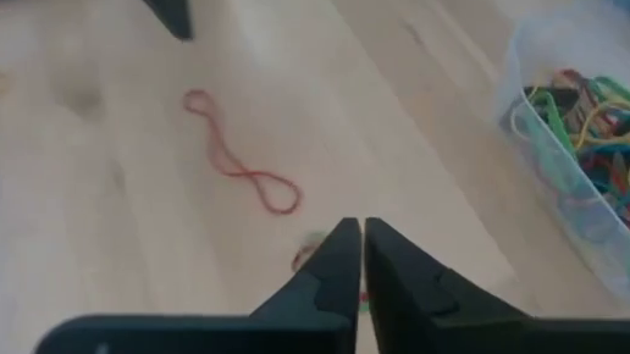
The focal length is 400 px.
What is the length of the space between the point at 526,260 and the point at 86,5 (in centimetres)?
49.0

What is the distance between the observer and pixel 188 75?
372 mm

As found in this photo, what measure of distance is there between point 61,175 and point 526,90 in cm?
38.5

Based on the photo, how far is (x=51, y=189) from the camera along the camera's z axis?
12.63 inches

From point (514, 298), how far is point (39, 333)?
322mm

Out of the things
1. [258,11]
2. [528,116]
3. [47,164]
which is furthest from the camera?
[258,11]

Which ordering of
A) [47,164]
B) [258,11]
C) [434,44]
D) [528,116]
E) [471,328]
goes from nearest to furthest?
[471,328]
[528,116]
[47,164]
[434,44]
[258,11]

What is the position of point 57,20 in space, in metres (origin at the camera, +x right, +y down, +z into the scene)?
(-0.273, -0.167, 0.419)

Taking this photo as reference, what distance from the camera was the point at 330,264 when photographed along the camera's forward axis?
7.6cm

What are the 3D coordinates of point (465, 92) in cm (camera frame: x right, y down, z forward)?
(13.2, -7.5, 34.7)

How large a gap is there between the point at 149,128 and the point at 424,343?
13.08 inches

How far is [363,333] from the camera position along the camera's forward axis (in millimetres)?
257

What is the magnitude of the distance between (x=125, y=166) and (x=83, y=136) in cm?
5.5

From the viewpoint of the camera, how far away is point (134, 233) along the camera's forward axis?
11.77 inches

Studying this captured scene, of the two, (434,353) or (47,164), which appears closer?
(434,353)

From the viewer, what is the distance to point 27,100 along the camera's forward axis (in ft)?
1.207

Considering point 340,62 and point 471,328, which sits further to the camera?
point 340,62

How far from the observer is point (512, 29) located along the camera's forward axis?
0.379 meters

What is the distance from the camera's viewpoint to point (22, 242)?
300mm

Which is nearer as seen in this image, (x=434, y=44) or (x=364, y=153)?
(x=364, y=153)

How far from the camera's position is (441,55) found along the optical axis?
369 mm

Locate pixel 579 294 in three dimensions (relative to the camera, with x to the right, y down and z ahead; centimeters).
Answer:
(17.7, 7.9, 26.1)
